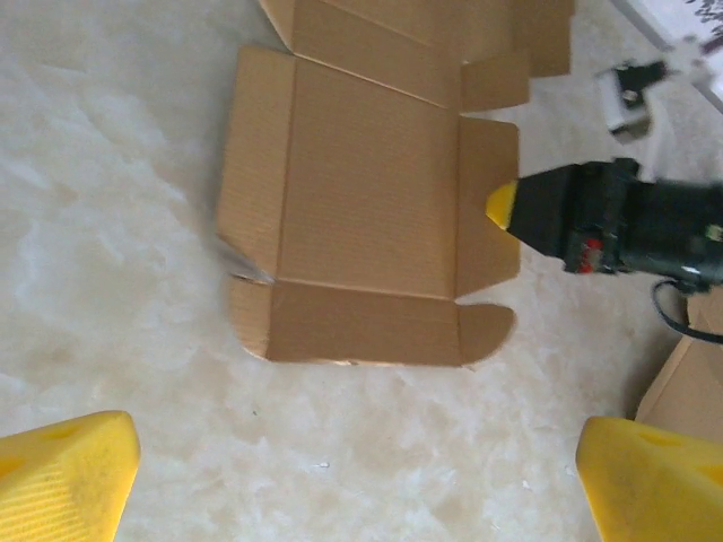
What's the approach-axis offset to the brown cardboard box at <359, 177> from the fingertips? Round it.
24 cm from the fingertips.
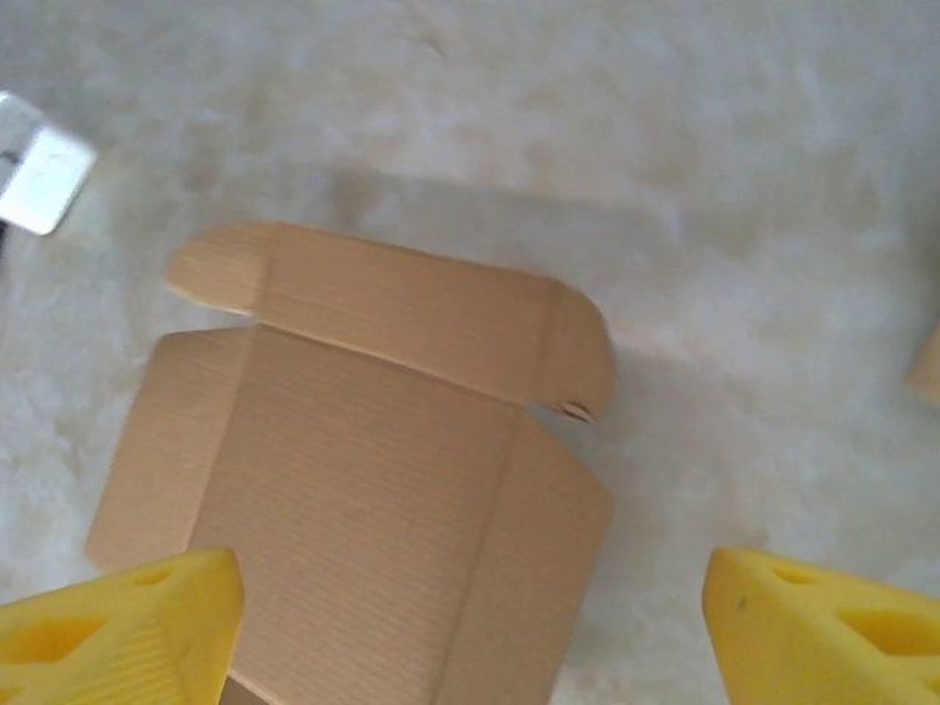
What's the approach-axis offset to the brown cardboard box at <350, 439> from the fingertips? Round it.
14 cm from the fingertips.
